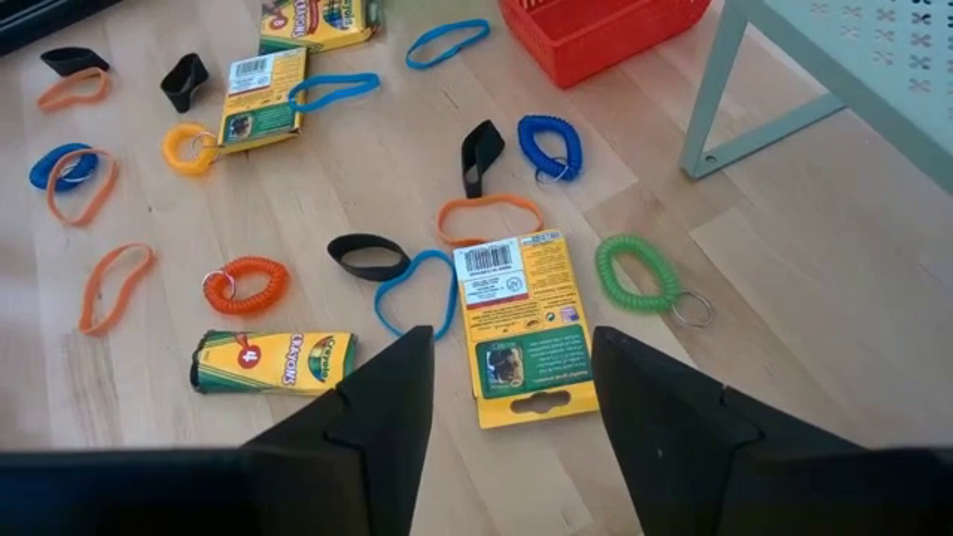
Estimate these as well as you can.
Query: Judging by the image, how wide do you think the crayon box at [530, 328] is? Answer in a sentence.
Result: The real width of the crayon box at [530, 328] is roughly 7.0 centimeters.
